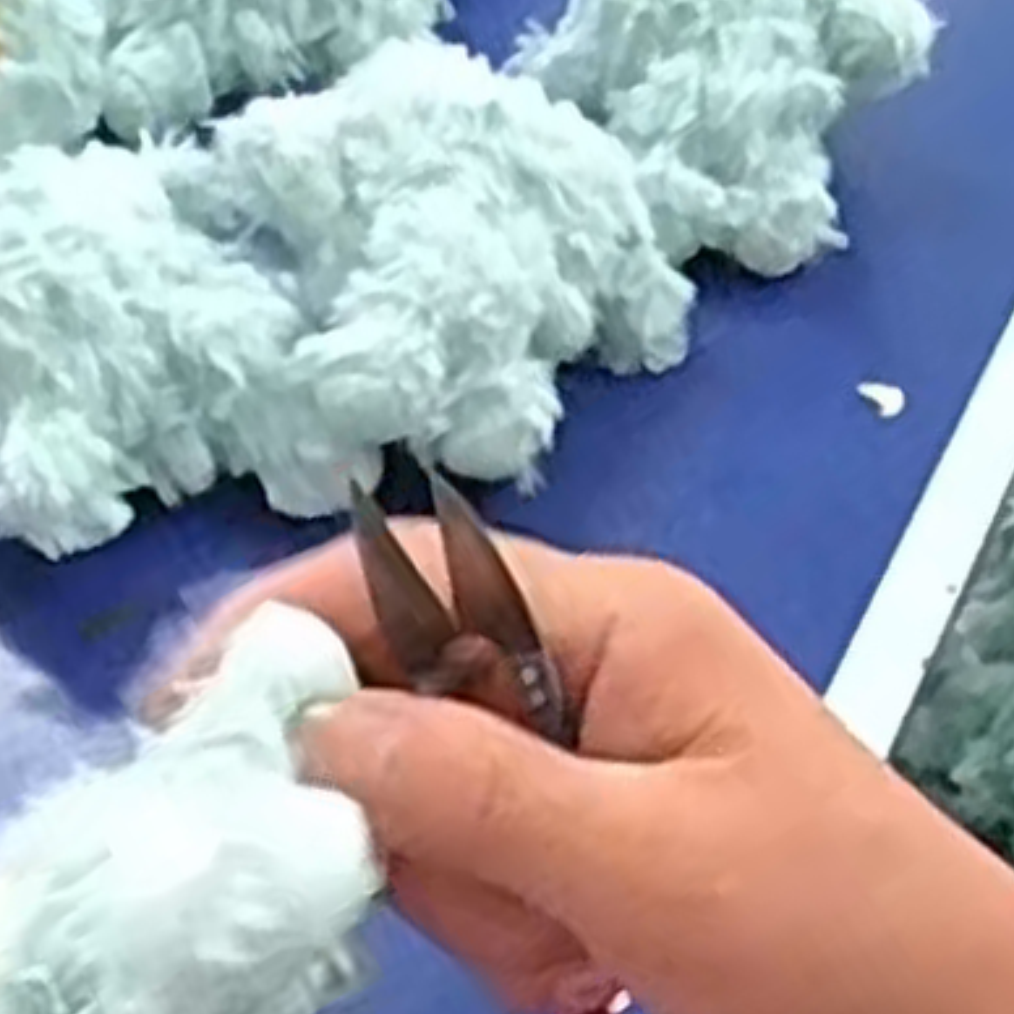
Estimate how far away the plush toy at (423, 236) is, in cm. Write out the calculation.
Edges: (333, 83), (528, 486)
True span ~ 12.0 cm
Span in pixels = sqrt((528 - 333)**2 + (486 - 83)**2) = 448 px
Focal length ~ 1870 px
Depth = focal length * true span / span in pixels = 1870 * 12.0 / 448 = 50.1 cm
